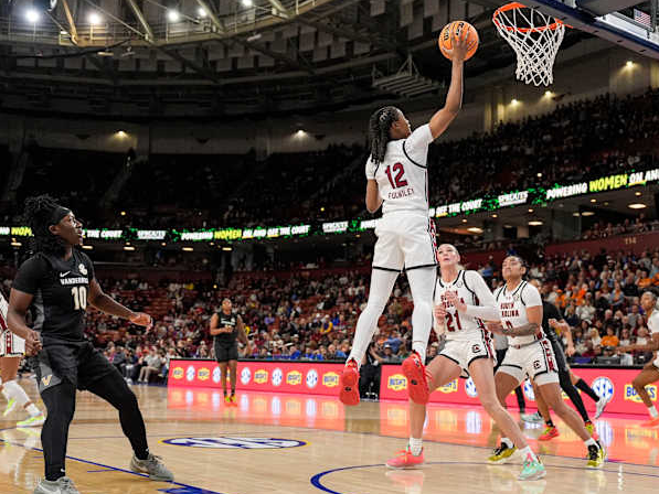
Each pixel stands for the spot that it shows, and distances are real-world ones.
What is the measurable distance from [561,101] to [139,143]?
23.4m

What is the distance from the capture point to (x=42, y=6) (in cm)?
2595

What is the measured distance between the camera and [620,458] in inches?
295

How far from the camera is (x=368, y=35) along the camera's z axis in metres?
29.1

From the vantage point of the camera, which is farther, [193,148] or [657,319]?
[193,148]

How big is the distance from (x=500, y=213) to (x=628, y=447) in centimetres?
2046

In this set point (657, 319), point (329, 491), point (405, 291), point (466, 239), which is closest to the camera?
point (329, 491)

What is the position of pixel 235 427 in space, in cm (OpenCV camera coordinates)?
(-127, 244, 1021)

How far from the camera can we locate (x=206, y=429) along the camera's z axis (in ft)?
31.9

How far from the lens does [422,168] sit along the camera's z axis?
5810 mm

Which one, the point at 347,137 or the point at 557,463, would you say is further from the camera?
the point at 347,137

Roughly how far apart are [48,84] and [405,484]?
37.1 metres

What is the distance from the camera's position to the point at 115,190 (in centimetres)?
4176

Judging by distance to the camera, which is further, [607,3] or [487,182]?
[487,182]

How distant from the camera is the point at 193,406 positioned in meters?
14.3

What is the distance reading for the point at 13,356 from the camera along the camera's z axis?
10156 mm

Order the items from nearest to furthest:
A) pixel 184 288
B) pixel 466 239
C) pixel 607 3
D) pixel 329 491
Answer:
pixel 329 491 → pixel 607 3 → pixel 466 239 → pixel 184 288

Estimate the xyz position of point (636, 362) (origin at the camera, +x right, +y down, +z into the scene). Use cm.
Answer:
(665, 250, 1630)

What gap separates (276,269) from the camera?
37.5 meters

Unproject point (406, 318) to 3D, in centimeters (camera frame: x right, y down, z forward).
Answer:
(265, 244, 2584)

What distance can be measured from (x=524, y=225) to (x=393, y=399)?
16309 millimetres

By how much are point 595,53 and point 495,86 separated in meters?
5.01

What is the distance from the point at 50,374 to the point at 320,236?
97.1 feet
